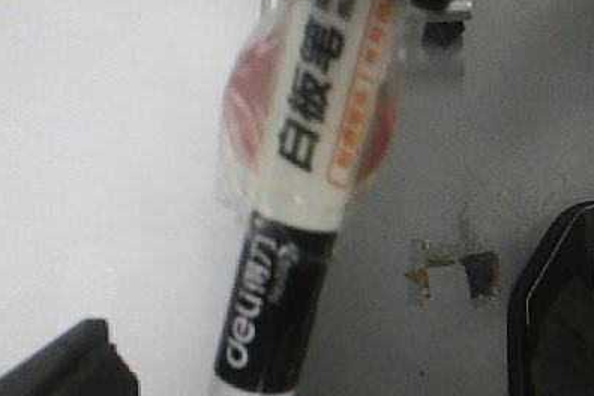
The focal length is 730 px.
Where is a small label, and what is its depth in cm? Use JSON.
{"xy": [281, 269], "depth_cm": 11.5}
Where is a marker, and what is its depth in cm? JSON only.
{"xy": [341, 23], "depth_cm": 10.8}
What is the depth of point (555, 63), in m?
1.10
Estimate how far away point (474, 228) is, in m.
1.05
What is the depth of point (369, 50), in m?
0.11
